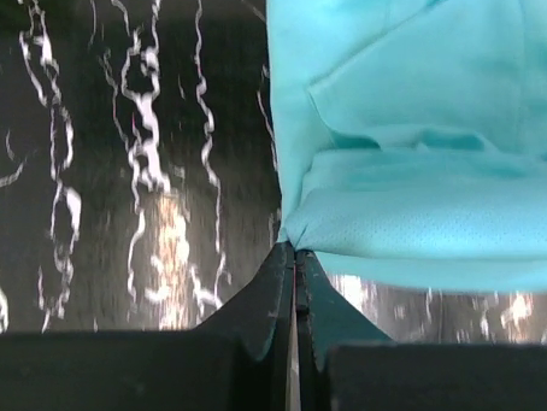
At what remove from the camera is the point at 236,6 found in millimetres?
291

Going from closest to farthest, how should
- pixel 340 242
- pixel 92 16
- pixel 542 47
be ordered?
pixel 340 242
pixel 542 47
pixel 92 16

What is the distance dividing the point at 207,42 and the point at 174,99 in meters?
0.041

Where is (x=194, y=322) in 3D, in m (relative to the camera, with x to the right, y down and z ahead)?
(-0.053, 0.079, 0.321)

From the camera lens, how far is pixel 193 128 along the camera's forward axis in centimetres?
30.2

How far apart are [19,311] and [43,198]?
0.079 meters

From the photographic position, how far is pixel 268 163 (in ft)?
0.998

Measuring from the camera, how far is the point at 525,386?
3.1 centimetres

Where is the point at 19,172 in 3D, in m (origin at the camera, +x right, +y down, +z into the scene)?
(-0.162, -0.021, 0.310)

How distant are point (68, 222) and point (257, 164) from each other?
0.129 metres

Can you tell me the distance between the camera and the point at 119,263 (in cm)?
31.7

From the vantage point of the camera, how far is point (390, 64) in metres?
0.273

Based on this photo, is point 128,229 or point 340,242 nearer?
point 340,242

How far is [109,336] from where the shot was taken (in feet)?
0.117

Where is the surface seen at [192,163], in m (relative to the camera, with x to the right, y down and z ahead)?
(-0.052, -0.027, 0.306)

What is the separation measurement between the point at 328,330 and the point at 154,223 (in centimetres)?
24.6

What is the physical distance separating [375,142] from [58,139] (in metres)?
0.200

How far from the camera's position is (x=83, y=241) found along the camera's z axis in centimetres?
31.5

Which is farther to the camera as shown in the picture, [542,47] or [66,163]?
[66,163]

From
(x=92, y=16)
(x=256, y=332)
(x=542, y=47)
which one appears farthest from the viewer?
(x=92, y=16)

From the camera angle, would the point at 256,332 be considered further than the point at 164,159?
No

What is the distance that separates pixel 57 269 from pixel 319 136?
0.635 ft

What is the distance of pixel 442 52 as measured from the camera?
0.271 metres
